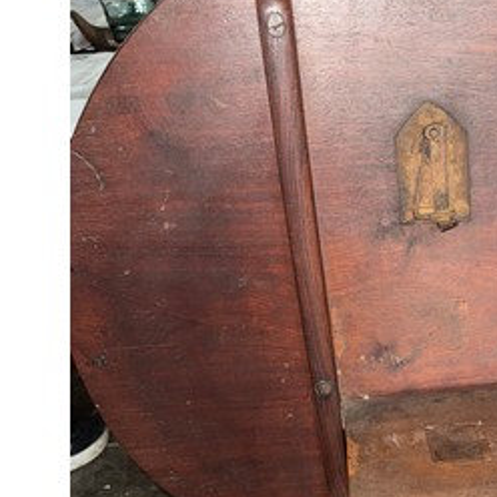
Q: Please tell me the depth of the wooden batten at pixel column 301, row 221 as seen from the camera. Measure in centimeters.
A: About 139.5 centimeters
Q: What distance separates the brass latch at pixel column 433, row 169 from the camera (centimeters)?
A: About 141.6 centimeters
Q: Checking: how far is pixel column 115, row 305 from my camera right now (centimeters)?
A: About 146.2 centimeters
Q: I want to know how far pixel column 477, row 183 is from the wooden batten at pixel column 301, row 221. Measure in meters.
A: About 0.183 meters
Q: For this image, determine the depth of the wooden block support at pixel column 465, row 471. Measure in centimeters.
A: About 141.0 centimeters
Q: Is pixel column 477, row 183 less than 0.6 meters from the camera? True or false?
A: False
